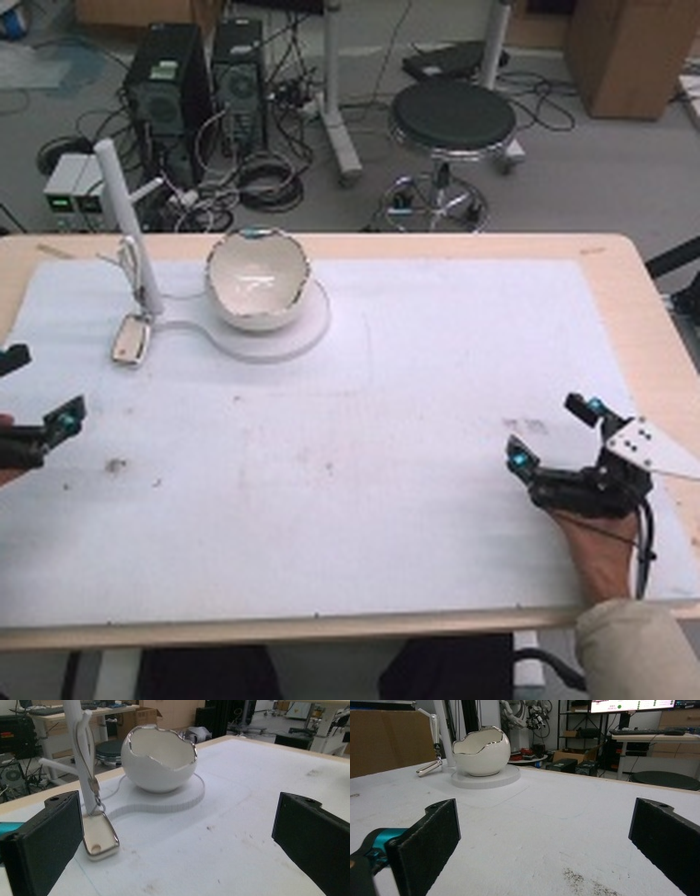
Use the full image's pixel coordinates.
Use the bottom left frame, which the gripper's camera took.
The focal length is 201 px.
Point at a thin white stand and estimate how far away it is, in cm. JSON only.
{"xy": [76, 733], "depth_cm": 24.4}
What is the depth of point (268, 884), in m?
0.214
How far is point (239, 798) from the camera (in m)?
0.372
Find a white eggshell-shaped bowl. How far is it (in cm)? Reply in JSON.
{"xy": [159, 763], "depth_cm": 30.1}
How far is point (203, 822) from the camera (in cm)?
30.6
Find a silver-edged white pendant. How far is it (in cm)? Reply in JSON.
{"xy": [100, 837], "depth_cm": 26.9}
